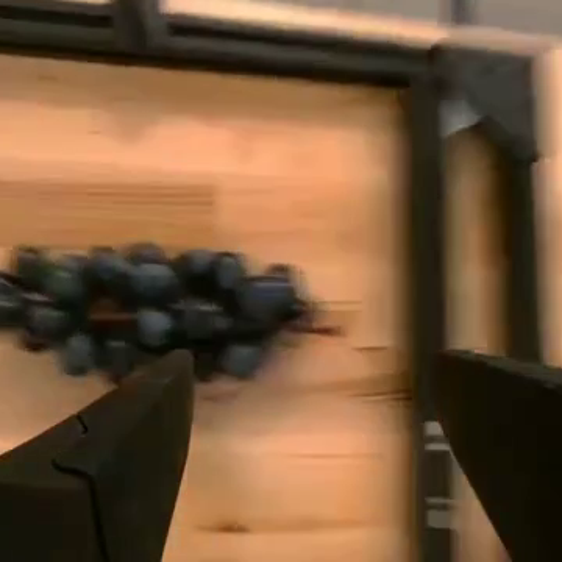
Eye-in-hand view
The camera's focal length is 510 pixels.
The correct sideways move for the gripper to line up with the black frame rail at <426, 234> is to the right.
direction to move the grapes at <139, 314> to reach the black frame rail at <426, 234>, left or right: right
